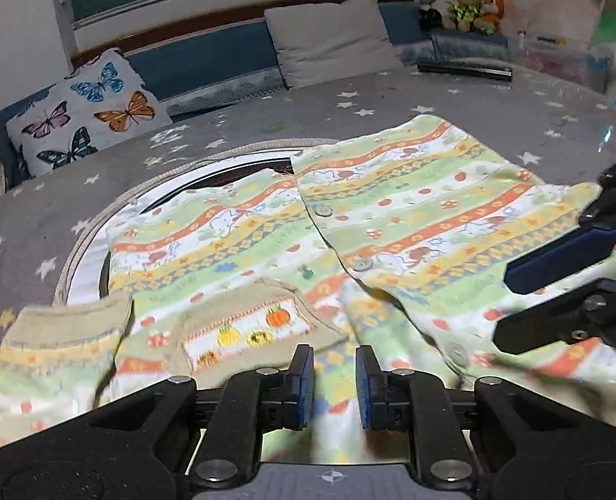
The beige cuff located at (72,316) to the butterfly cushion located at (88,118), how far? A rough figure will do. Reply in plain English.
roughly 1424 mm

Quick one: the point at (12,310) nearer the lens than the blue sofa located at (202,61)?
yes

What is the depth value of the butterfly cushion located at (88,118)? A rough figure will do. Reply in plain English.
Around 1338 mm.

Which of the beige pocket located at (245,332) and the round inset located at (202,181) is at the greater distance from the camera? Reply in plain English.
The round inset, it's more distant.

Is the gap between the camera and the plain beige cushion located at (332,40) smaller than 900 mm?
no

